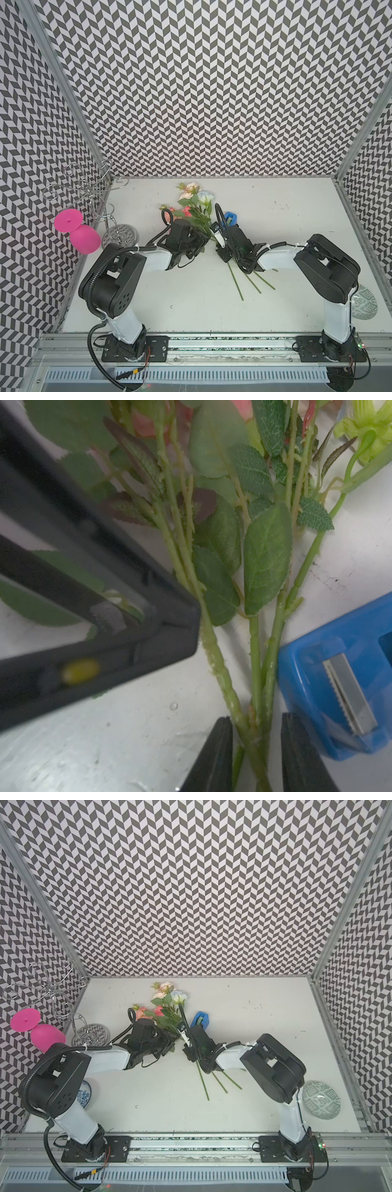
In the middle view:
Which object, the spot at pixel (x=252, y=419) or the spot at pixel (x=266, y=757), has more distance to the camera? spot at pixel (x=252, y=419)
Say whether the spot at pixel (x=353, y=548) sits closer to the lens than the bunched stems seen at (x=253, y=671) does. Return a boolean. False
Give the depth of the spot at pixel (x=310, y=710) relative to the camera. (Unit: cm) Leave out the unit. 8.2
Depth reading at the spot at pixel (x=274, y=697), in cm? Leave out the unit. 10.2
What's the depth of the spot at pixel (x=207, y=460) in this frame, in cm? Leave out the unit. 12.9
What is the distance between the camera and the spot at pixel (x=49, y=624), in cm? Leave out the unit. 11.9
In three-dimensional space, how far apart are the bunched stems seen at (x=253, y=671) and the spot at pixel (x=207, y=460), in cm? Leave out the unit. 11.2
